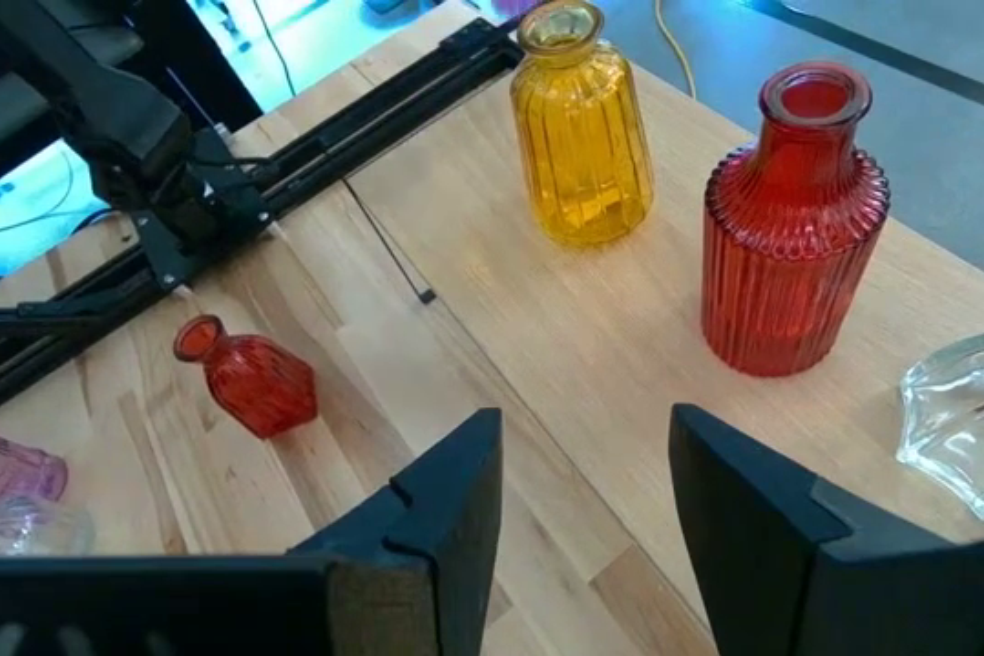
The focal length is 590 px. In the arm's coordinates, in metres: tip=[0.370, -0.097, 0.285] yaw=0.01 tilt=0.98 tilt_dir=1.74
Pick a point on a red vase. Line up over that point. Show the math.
Red vase: pixel (798, 189)
Where the gripper would land: (672, 637)
Gap right in the image ≈ 0.065 m
Gap up in the image ≈ 0.095 m
Image right, in the arm's axes = (cos(yaw), sin(yaw)) = (cos(0.01), sin(0.01)) = (1.000, 0.010)
Image up, in the arm's axes = (-sin(yaw), cos(yaw)) = (-0.010, 1.000)
Move = gap right × image right + gap up × image up = 0.065 × (1.000, 0.010) + 0.095 × (-0.010, 1.000) = (0.064, 0.096) m
Goal = tip + move = (0.370, -0.097) + (0.064, 0.096) = (0.434, -0.001) m
Length of the move = √(0.064² + 0.096²) = 0.115 m
Lined up already (within 0.02 m)? 0.115 ≥ 0.02, so no
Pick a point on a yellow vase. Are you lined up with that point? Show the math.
Yellow vase: pixel (575, 101)
Where the gripper would land: (672, 637)
Gap right in the image ≈ -0.004 m
Gap up in the image ≈ 0.175 m
Image right, in the arm's axes = (cos(yaw), sin(yaw)) = (cos(0.01), sin(0.01)) = (1.000, 0.010)
Image up, in the arm's axes = (-sin(yaw), cos(yaw)) = (-0.010, 1.000)
Move = gap right × image right + gap up × image up = -0.004 × (1.000, 0.010) + 0.175 × (-0.010, 1.000) = (-0.006, 0.175) m
Goal = tip + move = (0.370, -0.097) + (-0.006, 0.175) = (0.364, 0.078) m
Length of the move = √((-0.006)² + 0.175²) = 0.175 m
Lined up (within 0.02 m)? 0.175 ≥ 0.02, so no
